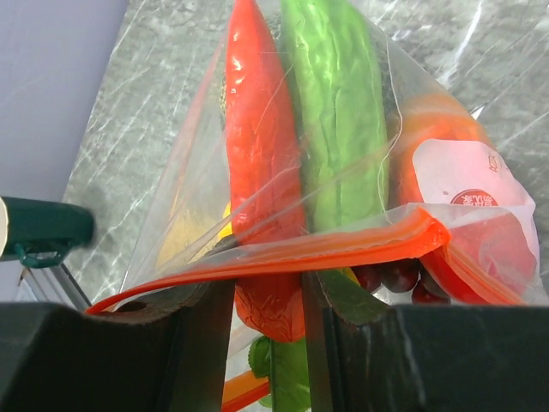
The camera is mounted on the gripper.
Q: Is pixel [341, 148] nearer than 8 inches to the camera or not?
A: Yes.
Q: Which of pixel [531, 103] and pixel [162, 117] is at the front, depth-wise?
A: Pixel [531, 103].
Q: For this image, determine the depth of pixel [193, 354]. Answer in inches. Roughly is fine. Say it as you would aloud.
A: Three inches.
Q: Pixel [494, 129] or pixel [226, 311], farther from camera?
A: Pixel [494, 129].
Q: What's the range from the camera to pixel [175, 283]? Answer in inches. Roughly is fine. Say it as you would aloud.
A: Four inches.
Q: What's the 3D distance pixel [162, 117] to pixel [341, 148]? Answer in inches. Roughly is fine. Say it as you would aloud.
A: Fourteen inches.
